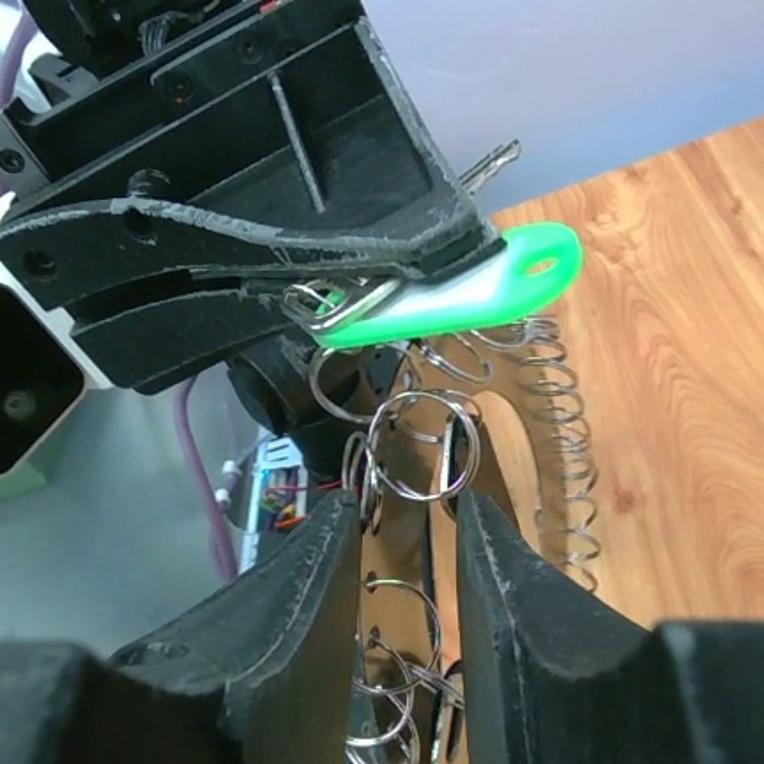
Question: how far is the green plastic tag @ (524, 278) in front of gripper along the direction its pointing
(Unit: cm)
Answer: 0.6 cm.

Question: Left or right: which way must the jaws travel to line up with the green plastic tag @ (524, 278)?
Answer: Right.

